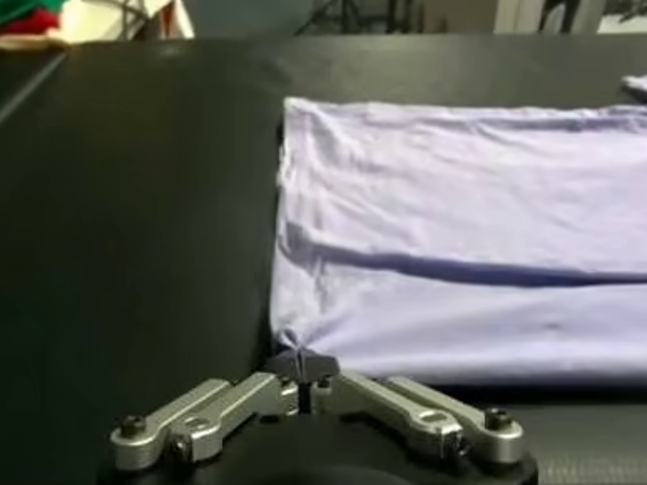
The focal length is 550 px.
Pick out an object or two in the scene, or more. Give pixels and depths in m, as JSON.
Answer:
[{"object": "T-shirt", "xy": [544, 239], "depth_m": 0.331}]

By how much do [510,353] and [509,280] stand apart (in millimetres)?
60

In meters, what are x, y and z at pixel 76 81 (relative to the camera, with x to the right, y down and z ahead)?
(-0.255, -0.166, 0.541)

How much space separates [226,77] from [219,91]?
36 millimetres

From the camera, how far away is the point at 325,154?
16.02 inches

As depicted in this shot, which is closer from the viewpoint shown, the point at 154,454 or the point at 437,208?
the point at 154,454

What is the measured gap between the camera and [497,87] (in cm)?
53.9

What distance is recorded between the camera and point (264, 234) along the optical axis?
336mm

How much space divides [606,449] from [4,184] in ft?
1.285

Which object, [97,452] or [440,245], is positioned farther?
[440,245]

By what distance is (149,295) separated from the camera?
11.36 inches

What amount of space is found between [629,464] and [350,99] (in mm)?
373

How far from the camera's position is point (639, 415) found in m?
0.236

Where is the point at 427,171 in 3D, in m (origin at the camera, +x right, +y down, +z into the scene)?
(0.072, -0.050, 0.393)

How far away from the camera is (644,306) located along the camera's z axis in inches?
11.21

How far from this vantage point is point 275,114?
18.85 inches

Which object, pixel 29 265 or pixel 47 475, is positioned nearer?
pixel 47 475

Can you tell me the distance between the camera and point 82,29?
0.695 meters
